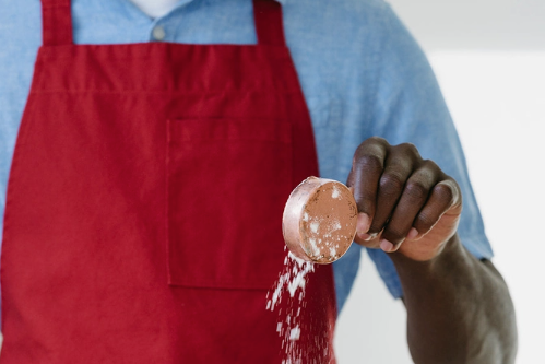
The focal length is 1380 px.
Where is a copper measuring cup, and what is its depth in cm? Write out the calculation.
Location: (320, 220)
Endpoints: (314, 261), (326, 179)
Size in pixels = √((326 - 314)² + (261 - 179)²) = 83 px
True size ≈ 6.5 cm
Distance from the camera = focal length · true size / size in pixels = 1380 · 6.5 / 83 = 108.1 cm
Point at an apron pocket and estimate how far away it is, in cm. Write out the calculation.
Location: (226, 201)
Endpoints: (222, 286), (233, 118)
Size in pixels = √((233 - 222)² + (286 - 118)²) = 168 px
True size ≈ 16.3 cm
Distance from the camera = focal length · true size / size in pixels = 1380 · 16.3 / 168 = 133.9 cm
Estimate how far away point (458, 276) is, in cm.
129.0
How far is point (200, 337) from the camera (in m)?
1.305
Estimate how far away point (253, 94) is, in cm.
135.6
